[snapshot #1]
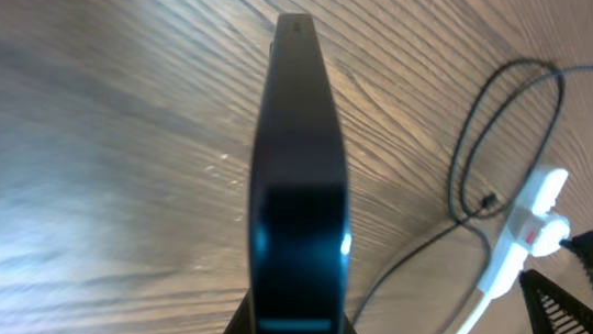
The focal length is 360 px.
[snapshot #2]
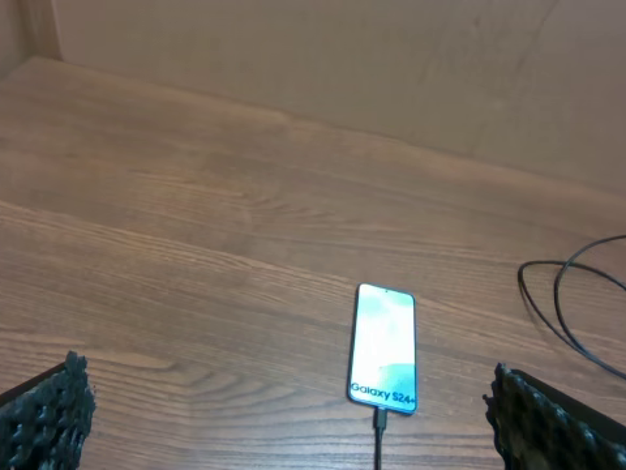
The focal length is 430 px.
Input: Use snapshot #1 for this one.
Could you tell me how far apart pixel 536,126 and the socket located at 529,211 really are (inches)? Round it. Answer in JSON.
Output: {"answer_in": 5}
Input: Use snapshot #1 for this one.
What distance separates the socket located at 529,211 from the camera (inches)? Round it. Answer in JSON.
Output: {"answer_in": 18}
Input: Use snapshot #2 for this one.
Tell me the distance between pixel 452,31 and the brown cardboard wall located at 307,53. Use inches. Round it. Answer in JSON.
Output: {"answer_in": 9}
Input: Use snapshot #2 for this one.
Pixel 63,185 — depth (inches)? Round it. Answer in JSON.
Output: {"answer_in": 22}
